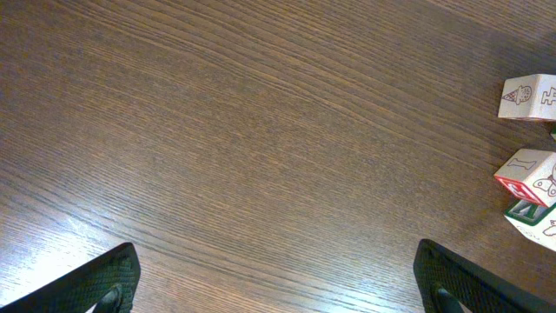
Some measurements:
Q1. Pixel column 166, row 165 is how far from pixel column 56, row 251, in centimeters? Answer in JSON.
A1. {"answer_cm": 12.5}

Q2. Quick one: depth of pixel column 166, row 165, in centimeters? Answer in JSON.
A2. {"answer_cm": 23.2}

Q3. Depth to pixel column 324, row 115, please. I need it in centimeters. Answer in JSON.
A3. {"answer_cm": 22.8}

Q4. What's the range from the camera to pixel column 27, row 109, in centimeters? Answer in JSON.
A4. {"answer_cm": 22.6}

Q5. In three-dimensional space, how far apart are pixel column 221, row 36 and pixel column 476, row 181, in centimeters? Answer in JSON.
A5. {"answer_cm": 24.1}

